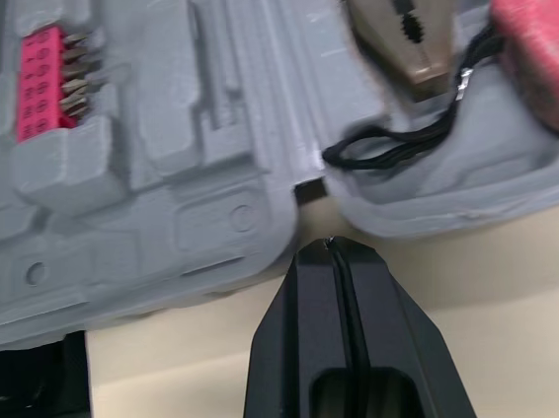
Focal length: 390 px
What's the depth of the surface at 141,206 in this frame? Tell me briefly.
About 5.3 in from the camera.
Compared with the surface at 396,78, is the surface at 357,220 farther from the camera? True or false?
False
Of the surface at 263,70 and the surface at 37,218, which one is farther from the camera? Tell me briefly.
Farther: the surface at 37,218
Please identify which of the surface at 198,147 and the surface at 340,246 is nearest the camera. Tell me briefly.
The closer one is the surface at 340,246.
